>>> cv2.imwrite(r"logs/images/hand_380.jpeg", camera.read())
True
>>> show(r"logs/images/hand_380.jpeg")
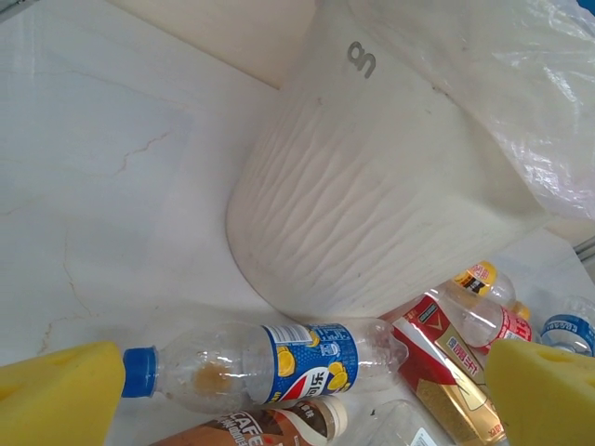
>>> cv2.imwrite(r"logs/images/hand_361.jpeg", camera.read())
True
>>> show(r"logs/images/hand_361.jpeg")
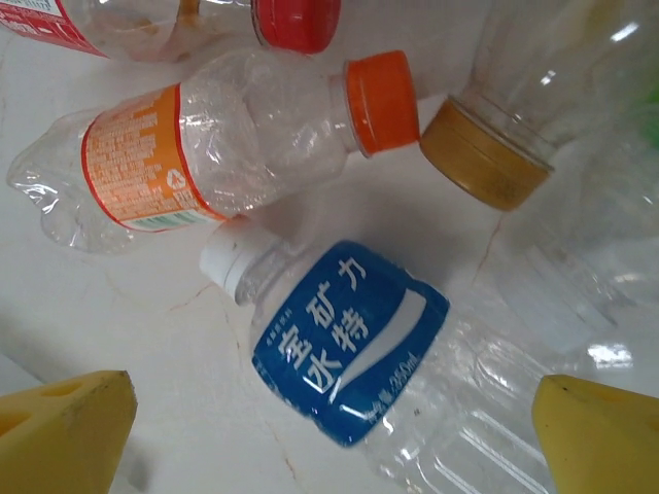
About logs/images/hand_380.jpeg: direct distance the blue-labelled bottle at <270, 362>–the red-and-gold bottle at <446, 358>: 179mm
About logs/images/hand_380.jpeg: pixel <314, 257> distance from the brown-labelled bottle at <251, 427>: 130mm
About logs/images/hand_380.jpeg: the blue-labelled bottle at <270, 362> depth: 258mm
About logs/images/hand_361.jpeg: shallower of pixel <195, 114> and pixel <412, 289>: Pixel <195, 114>
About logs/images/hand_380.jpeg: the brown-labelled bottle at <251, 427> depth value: 231mm
